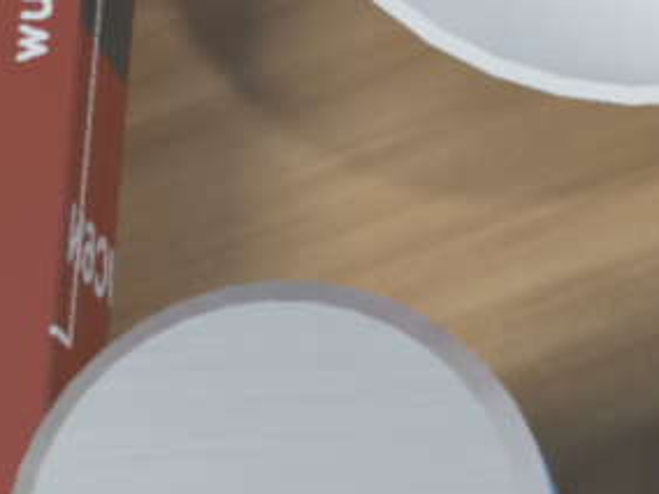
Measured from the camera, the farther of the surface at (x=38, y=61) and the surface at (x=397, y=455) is the surface at (x=38, y=61).
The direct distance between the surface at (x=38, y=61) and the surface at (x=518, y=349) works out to 95 millimeters.
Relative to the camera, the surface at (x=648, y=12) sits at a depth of 504 millimeters.
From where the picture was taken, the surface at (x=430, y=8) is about 493 millimeters away.
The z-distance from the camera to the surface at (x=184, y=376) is 391 millimeters.
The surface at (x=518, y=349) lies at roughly 498 millimeters from the camera.
